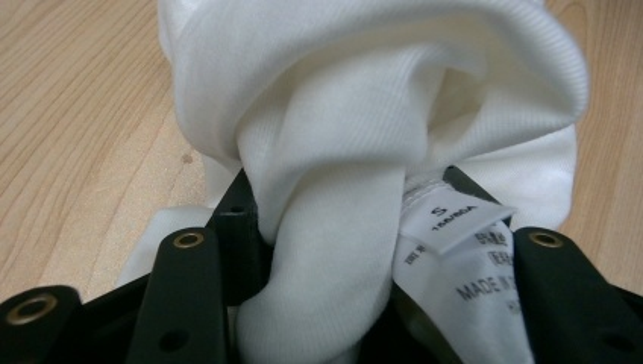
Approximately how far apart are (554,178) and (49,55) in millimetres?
200

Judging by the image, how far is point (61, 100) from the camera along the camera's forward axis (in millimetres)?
132

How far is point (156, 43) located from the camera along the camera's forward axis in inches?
5.70

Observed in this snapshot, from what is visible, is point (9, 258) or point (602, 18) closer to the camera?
point (9, 258)

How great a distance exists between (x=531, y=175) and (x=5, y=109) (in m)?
0.194

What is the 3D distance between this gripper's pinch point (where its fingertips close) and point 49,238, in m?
0.105

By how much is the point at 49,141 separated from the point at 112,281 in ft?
0.205

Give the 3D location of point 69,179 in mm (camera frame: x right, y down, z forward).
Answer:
(-94, -1, 121)

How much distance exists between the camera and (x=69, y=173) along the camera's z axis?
0.122 meters

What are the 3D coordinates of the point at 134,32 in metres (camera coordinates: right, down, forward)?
(-0.084, -0.067, 0.146)

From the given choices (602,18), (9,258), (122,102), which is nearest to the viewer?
(9,258)

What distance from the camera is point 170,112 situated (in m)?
0.134

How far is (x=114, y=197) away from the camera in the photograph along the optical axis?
12.0 centimetres

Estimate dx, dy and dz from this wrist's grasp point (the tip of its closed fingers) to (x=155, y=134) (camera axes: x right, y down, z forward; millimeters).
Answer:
(-75, -26, 16)

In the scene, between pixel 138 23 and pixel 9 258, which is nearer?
pixel 9 258

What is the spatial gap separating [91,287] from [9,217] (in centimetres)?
4.0

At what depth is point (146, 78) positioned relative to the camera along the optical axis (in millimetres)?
138

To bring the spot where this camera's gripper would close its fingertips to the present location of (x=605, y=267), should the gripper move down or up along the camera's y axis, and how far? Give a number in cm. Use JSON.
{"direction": "down", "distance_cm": 2.4}

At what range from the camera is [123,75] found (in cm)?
13.8

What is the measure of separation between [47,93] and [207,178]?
0.078m

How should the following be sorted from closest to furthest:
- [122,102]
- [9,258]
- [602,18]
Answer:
[9,258] < [122,102] < [602,18]

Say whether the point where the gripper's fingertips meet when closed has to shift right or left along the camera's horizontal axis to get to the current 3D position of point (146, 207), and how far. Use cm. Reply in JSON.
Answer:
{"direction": "left", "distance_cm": 7.4}

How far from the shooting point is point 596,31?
16.0 centimetres

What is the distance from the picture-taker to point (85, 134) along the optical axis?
12.8 cm

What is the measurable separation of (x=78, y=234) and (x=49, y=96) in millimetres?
61

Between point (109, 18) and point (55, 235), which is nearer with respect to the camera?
point (55, 235)

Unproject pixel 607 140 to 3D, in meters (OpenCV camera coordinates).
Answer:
(0.122, -0.018, 0.139)
